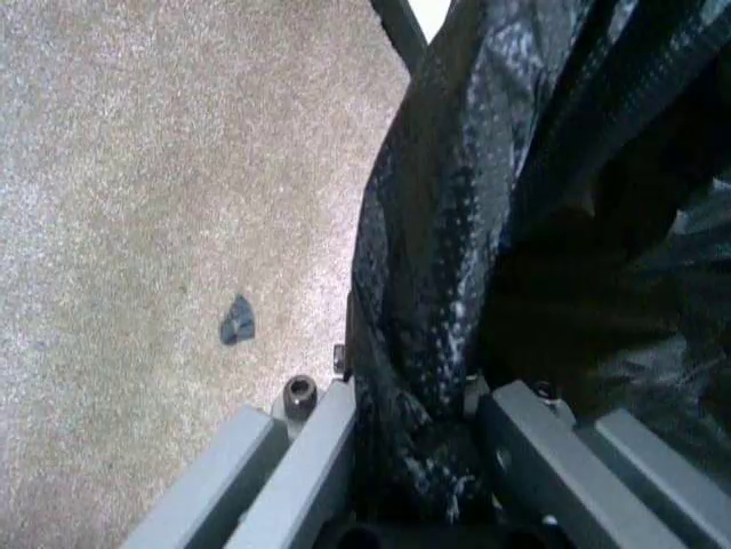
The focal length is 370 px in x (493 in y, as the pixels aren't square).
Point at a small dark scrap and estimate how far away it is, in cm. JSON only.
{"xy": [237, 326], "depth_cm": 44.3}
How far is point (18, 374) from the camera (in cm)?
30.2
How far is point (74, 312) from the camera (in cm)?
32.2
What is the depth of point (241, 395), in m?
0.467
